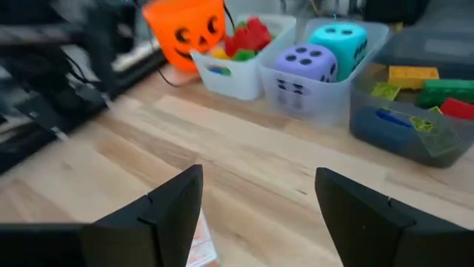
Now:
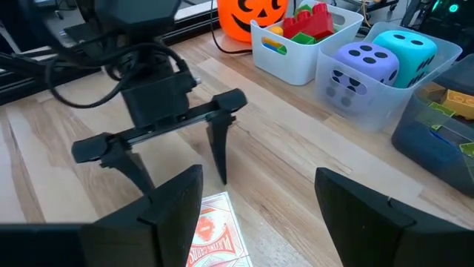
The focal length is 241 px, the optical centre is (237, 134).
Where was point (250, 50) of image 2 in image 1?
[200, 78]
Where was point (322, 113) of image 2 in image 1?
[280, 121]
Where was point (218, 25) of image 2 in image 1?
[166, 61]
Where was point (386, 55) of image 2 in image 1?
[320, 53]
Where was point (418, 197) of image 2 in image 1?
[385, 181]
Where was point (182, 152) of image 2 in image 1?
hidden
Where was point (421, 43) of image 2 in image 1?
[351, 32]
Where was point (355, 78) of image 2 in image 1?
[297, 82]
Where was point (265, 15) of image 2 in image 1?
[204, 40]
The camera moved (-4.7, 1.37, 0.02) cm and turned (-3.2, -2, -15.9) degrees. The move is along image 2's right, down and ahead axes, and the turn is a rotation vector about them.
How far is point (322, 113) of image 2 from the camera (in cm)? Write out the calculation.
Same point in image 1: (280, 121)
Lens distortion: small
Corrected for the turn = (280, 121) rotated by (3.2, 2, 15.9) degrees = (293, 121)
Shift in x = 293 − 322 = -29 px
Pixels from centre = 293 − 237 = 56 px
Depth = (focal length × move right − pixels from centre × move ahead) / shift = (241 × (-4.7) − 56 × 0.02) / (-29) = (-1132.7 − 1.12) / (-29) = -1133.82 / (-29) = 39.1 cm
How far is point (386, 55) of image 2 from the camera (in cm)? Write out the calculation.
Same point in image 1: (320, 53)
Lens distortion: small
Corrected for the turn = (320, 53) rotated by (3.2, 2, 15.9) degrees = (353, 65)
Shift in x = 353 − 386 = -33 px
Pixels from centre = 353 − 237 = 116 px
Depth = (focal length × move right − pixels from centre × move ahead) / shift = (241 × (-4.7) − 116 × 0.02) / (-33) = (-1132.7 − 2.32) / (-33) = -1135.02 / (-33) = 34.4 cm
